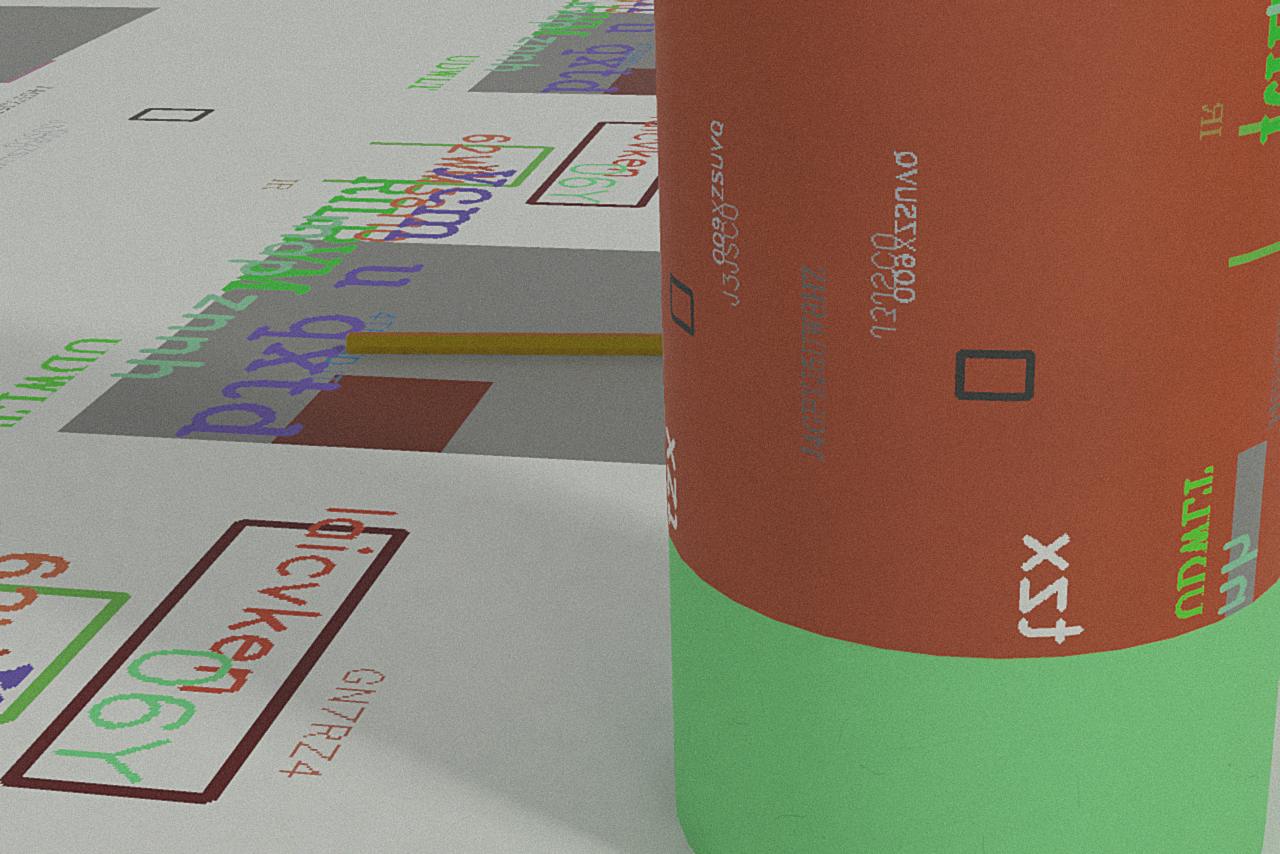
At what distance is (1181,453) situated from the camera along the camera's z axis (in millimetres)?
225

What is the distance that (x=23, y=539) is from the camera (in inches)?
14.30

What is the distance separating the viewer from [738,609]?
24.5 cm

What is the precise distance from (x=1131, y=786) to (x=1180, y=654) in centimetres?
1.6

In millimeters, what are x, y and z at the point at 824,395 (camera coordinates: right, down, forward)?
(19, -3, 226)

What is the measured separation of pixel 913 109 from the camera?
0.689ft

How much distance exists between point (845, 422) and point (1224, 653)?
53 millimetres

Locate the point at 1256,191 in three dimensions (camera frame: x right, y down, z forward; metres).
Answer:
(0.063, -0.024, 0.219)

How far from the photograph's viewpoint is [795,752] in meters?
0.245

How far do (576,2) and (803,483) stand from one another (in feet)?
1.938

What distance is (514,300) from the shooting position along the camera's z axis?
474mm

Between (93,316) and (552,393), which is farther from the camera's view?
(93,316)

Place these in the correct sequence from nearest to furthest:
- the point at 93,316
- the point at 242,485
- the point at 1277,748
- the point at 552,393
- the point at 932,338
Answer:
the point at 932,338 < the point at 1277,748 < the point at 242,485 < the point at 552,393 < the point at 93,316

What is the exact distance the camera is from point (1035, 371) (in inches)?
8.58

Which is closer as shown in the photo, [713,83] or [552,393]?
[713,83]

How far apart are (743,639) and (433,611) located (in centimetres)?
9.9

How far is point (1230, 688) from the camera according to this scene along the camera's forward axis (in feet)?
0.796

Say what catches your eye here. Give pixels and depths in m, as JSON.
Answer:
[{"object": "hex key", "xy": [505, 343], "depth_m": 0.440}]
